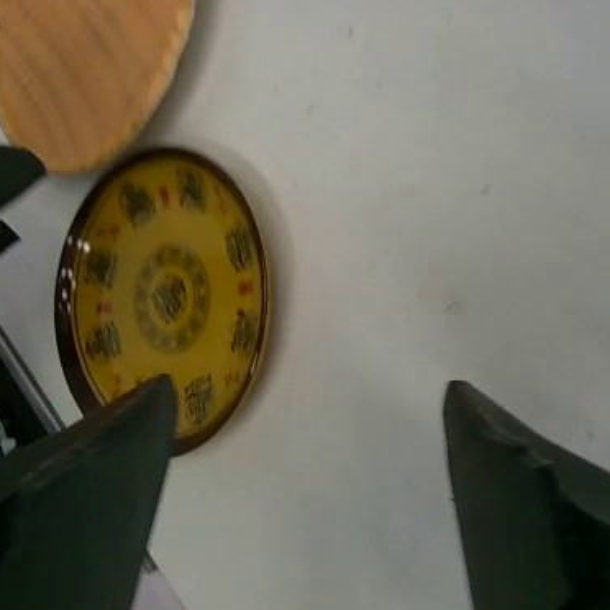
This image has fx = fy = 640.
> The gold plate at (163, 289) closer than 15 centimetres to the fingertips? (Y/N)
N
